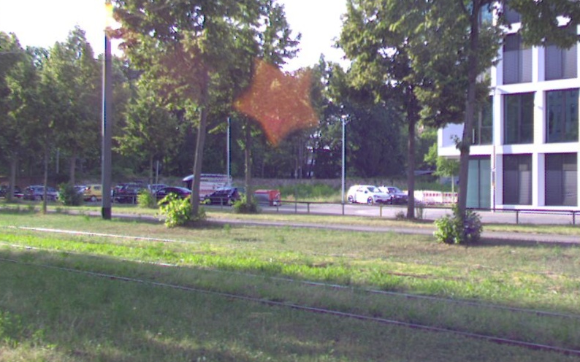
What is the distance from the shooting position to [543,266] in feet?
39.7

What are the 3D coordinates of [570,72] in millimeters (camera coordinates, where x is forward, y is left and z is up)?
(38247, -15262, 5743)

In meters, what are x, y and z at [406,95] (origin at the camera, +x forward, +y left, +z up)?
(30.29, -4.93, 3.48)

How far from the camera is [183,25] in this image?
20.7 meters

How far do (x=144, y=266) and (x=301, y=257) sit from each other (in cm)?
302

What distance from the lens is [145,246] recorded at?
17337mm

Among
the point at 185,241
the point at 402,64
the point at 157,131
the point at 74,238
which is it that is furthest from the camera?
the point at 157,131

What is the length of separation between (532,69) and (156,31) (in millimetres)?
24635

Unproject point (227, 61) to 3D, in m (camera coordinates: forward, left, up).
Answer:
(20.39, 1.69, 3.22)

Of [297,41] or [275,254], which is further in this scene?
[297,41]

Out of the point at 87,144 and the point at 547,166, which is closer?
the point at 547,166

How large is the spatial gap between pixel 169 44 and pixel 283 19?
15.5 meters

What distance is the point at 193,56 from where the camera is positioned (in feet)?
67.1

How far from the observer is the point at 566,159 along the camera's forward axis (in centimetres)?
3847

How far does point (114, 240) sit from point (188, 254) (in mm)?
4536

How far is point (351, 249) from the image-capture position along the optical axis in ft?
51.9

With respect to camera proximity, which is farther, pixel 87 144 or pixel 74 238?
pixel 87 144

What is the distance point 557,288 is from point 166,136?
123 feet

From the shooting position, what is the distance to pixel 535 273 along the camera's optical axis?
11284 millimetres

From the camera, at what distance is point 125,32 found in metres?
23.4

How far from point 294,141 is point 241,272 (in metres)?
26.2

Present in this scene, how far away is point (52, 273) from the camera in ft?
38.7

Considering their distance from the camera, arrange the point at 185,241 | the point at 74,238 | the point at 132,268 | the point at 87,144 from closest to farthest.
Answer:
the point at 132,268 → the point at 185,241 → the point at 74,238 → the point at 87,144
